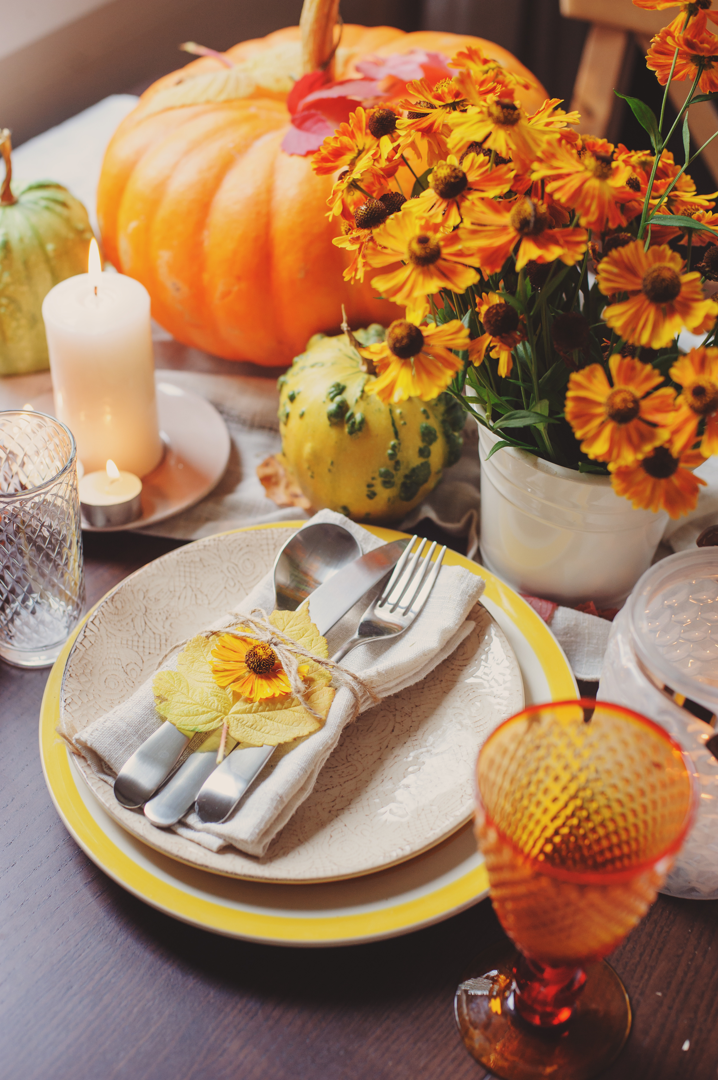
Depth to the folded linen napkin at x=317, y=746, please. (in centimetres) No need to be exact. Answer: The folded linen napkin at x=317, y=746 sits about 61 centimetres away.
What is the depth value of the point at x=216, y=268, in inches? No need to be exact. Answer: The depth is 35 inches.
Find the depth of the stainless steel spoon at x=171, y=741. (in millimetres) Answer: I'd estimate 611 millimetres.
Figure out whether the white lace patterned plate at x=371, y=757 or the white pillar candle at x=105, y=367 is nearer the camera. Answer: The white lace patterned plate is in front.
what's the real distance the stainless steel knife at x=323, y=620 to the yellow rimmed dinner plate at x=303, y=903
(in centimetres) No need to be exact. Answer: It comes to 16 centimetres.
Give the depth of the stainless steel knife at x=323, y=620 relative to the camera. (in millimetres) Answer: That's 673 millimetres.
